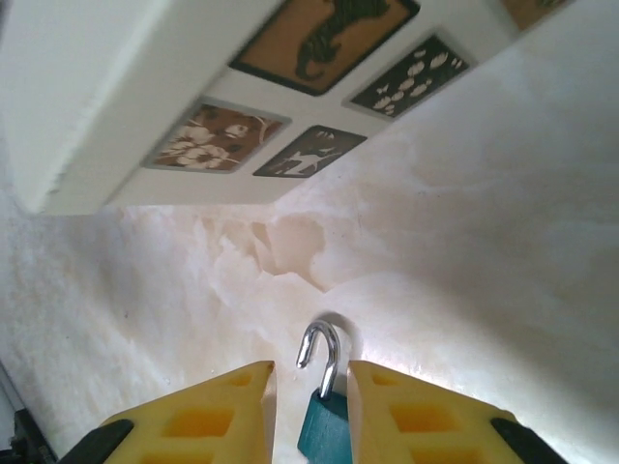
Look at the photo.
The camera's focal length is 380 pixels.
(1) What is the depth value of the padlock @ (324, 429), in meters? Digits only.
Solution: 0.130
(2) What is the depth value of the spot at pixel (520, 26), in meters? Digits only.
Solution: 0.089
(3) What is the depth value of the spot at pixel (73, 283), in meters? Digits only.
Solution: 0.308
(4) What is the depth value of the spot at pixel (594, 343), in meters? Digits only.
Solution: 0.090
